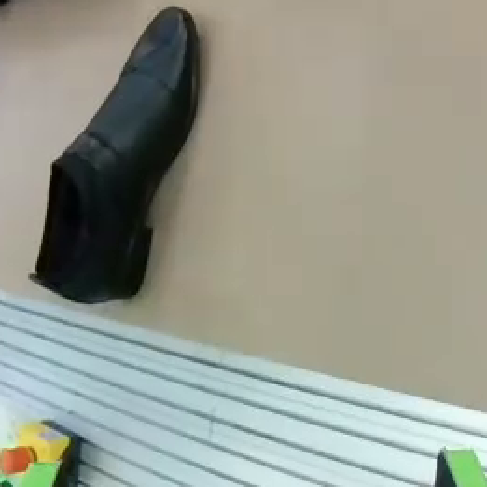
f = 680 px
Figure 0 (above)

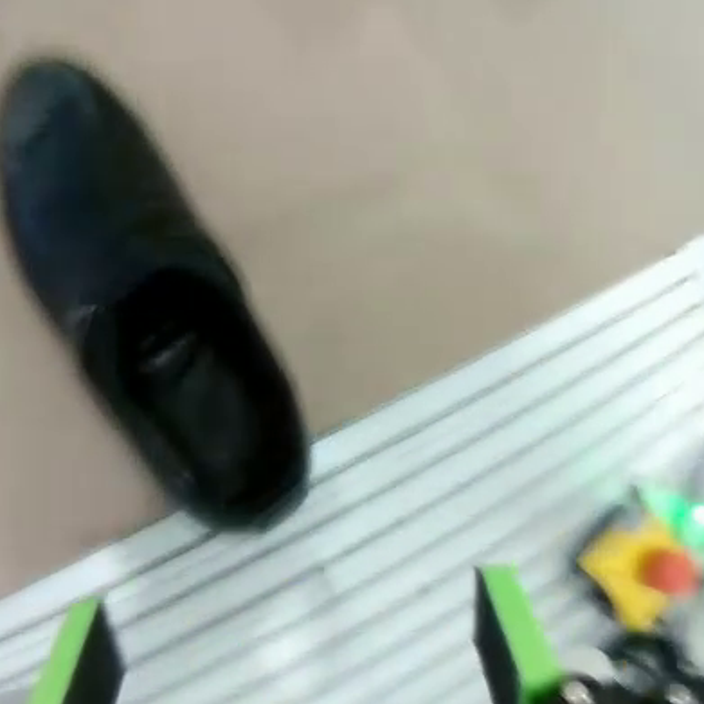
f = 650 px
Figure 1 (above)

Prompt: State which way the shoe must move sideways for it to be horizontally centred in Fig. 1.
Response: right

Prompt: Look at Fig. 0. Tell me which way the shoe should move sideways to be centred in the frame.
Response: right

